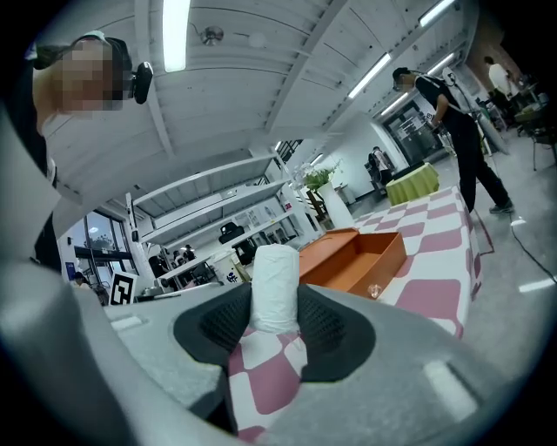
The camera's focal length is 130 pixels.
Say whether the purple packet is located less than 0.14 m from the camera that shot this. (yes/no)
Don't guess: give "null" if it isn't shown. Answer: null
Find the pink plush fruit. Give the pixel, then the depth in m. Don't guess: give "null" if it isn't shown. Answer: null
